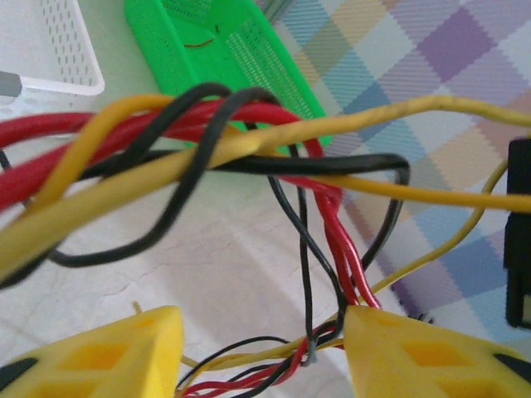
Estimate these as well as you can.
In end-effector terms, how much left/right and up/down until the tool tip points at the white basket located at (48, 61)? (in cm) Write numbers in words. Left: twenty-three centimetres / up: five centimetres
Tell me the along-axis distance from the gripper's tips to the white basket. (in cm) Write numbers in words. Thirty-two centimetres
